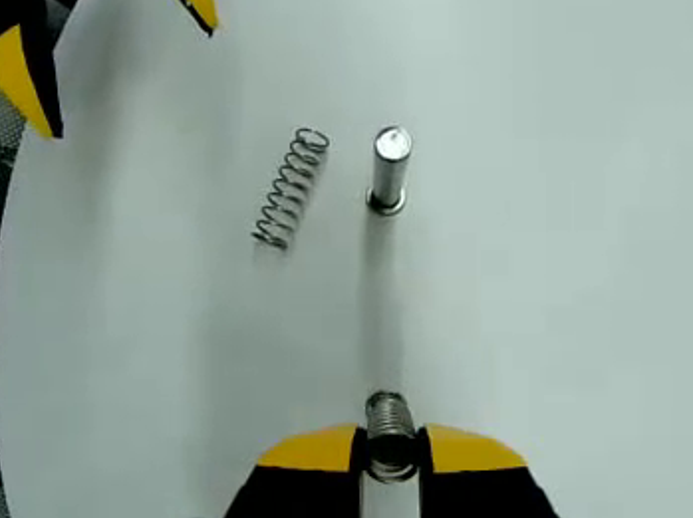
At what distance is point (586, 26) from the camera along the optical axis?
0.626 feet

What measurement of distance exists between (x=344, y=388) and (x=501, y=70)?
0.169m

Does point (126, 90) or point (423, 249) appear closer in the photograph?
point (423, 249)

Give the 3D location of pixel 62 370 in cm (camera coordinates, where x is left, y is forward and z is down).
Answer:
(14.4, 17.2, 5.8)

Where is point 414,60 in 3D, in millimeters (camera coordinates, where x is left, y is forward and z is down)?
(-32, 189, -98)

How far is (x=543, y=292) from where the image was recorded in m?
0.168

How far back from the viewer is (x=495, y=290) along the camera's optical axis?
0.556 feet

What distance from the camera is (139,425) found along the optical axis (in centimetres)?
16.6

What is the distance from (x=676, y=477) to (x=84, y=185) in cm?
34.6

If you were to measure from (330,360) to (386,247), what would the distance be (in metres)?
0.052

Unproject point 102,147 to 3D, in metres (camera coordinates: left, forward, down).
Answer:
(0.131, 0.190, -0.056)

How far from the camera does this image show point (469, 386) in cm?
16.4

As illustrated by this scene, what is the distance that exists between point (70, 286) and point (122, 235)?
4.1 cm

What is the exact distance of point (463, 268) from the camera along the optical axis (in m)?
0.172

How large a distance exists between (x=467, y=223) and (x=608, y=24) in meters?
0.167

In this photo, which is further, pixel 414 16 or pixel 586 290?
pixel 414 16

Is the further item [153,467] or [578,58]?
[578,58]

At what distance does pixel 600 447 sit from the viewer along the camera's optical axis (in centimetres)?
15.5

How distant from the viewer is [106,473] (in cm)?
16.3

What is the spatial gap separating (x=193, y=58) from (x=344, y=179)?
0.361 feet

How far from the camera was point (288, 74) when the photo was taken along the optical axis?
191 mm
